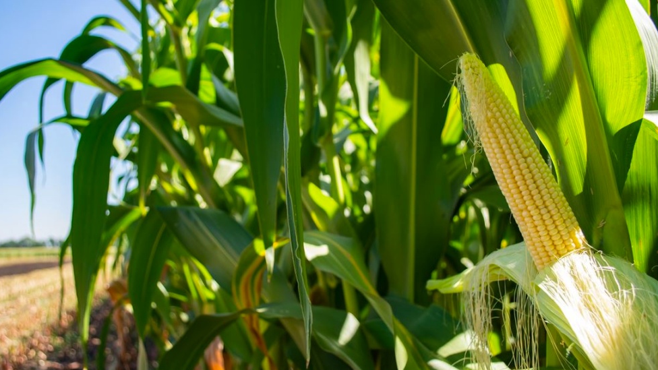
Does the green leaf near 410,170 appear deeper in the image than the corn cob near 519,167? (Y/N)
Y
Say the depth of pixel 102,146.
26 in
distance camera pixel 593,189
17 in
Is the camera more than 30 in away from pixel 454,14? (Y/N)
N
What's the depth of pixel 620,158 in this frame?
17 in
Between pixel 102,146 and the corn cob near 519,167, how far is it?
18 in
